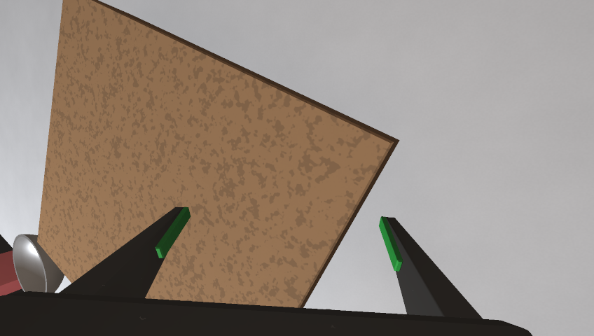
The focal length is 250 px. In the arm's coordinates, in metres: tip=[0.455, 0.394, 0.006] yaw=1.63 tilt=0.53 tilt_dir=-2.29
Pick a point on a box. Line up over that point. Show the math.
Box: pixel (199, 154)
Spot straight below the gripper: (305, 202)
Offset right in the image ≈ -0.041 m
Offset up in the image ≈ 0.029 m
Image right, in the arm's axes = (cos(yaw), sin(yaw)) = (cos(1.63), sin(1.63)) = (-0.059, 0.998)
Image up, in the arm's axes = (-sin(yaw), cos(yaw)) = (-0.998, -0.059)
Move = offset right · image right + offset up · image up = -0.041 · (-0.059, 0.998) + 0.029 · (-0.998, -0.059) = (-0.027, -0.043) m
Target = tip + move = (0.455, 0.394) + (-0.027, -0.043) = (0.428, 0.351) m
Distance to move = √((-0.027)² + (-0.043)²) = 0.051 m
Lined up already (within 0.02 m)? 0.051 ≥ 0.02, so no
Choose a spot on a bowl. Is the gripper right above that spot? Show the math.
Bowl: pixel (34, 266)
Spot straight below the gripper: (305, 202)
Offset right in the image ≈ -0.352 m
Offset up in the image ≈ -0.134 m
Image right, in the arm's axes = (cos(yaw), sin(yaw)) = (cos(1.63), sin(1.63)) = (-0.059, 0.998)
Image up, in the arm's axes = (-sin(yaw), cos(yaw)) = (-0.998, -0.059)
Move = offset right · image right + offset up · image up = -0.352 · (-0.059, 0.998) + (-0.134) · (-0.998, -0.059) = (0.155, -0.343) m
Target = tip + move = (0.455, 0.394) + (0.155, -0.343) = (0.610, 0.051) m
Distance to move = √(0.155² + (-0.343)²) = 0.376 m
Lined up (within 0.02 m)? 0.376 ≥ 0.02, so no
